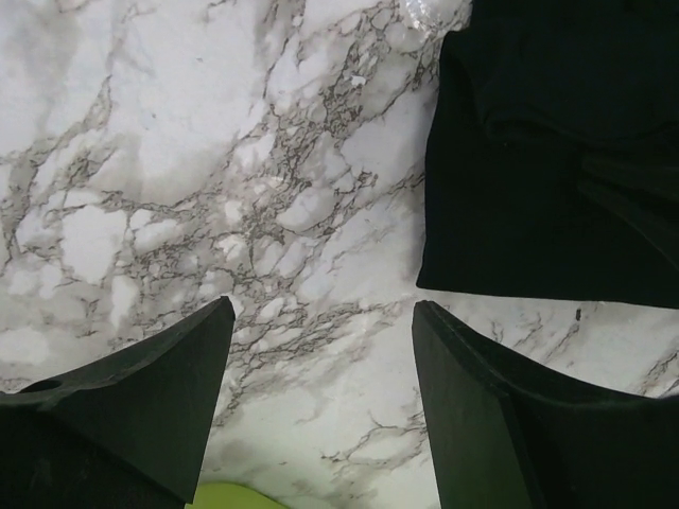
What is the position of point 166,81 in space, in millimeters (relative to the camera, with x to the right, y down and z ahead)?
(-105, -106, 245)

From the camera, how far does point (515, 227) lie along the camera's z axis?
0.25 metres

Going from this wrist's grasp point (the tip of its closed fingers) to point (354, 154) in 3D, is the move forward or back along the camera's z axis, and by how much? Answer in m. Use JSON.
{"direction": "forward", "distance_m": 0.109}

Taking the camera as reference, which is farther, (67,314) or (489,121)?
(67,314)

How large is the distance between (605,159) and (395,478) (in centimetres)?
27.7

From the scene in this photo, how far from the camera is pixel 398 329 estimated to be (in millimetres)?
295

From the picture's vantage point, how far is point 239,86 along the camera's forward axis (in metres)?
0.25

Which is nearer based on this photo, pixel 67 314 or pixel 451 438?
pixel 451 438

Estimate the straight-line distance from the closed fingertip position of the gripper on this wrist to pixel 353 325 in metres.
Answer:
0.15

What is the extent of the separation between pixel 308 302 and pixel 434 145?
5.20 inches

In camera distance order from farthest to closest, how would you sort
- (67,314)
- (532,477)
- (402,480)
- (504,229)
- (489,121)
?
(402,480) → (67,314) → (504,229) → (489,121) → (532,477)

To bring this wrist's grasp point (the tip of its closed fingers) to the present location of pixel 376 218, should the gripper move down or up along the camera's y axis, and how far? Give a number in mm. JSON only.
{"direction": "up", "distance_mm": 45}

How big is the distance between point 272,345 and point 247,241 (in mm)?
78

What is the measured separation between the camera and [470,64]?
0.23m

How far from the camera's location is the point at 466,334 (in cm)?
10.8

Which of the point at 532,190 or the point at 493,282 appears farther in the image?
the point at 493,282

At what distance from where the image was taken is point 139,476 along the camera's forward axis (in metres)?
0.08

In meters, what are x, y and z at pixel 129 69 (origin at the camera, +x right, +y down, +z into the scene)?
(-0.125, -0.112, 0.243)

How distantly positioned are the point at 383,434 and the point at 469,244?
0.17 metres

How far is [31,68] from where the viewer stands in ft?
0.80

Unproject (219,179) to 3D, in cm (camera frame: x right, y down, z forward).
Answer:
(-7.8, -5.1, 26.3)

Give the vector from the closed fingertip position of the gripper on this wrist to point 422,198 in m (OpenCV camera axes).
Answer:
(0.058, -0.058, 0.117)

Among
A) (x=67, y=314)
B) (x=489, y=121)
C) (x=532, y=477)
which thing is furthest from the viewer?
(x=67, y=314)

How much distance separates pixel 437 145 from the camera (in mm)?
243

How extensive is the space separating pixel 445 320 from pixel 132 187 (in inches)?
8.98

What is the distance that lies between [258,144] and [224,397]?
18.7 cm

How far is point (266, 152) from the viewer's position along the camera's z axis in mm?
258
